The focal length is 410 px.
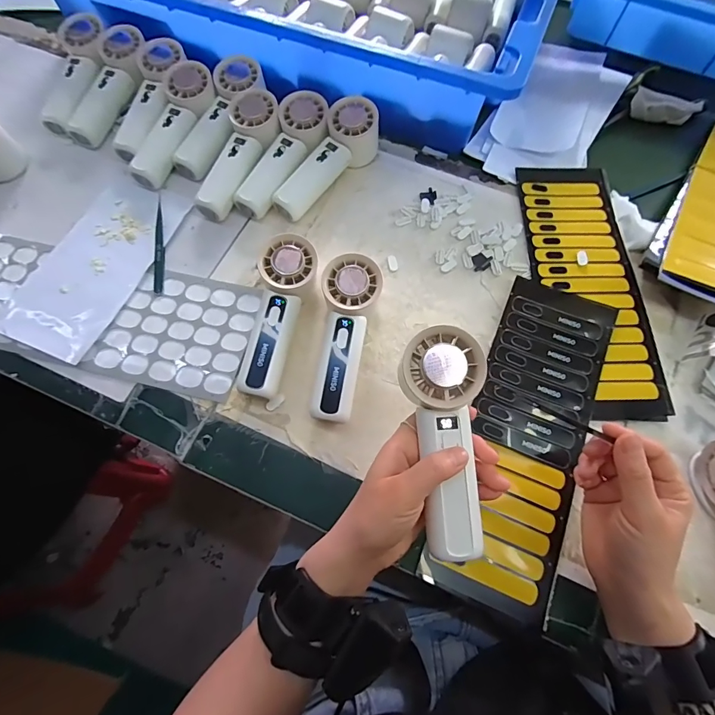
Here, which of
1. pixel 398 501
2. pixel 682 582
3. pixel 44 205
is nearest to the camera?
pixel 398 501

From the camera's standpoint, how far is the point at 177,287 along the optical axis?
0.447 meters

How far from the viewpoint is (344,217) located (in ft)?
1.572

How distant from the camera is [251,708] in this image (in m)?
0.282

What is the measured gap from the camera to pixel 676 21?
0.560 metres

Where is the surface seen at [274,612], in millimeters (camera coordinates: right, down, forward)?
(-57, 177, 282)

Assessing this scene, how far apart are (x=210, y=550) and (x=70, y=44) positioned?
1.024 metres

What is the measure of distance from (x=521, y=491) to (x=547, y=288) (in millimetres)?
212

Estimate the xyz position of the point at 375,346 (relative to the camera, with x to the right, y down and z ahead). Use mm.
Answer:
(19, -11, 414)

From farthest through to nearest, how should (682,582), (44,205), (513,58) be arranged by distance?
(44,205)
(513,58)
(682,582)

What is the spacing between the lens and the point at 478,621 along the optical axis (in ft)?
1.374

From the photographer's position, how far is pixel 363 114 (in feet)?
1.551

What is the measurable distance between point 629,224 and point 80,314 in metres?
0.617

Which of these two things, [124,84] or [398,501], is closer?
[398,501]

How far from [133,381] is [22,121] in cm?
46.9

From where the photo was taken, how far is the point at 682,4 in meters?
0.545

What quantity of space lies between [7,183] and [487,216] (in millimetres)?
608

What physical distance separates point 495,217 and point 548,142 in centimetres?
14.9

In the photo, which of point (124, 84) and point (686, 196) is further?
point (124, 84)

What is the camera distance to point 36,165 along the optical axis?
1.762 feet

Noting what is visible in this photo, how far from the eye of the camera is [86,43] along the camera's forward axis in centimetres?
55.4

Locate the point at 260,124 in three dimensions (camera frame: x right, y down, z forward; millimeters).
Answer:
(-115, -276, 481)

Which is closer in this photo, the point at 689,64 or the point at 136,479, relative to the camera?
the point at 689,64
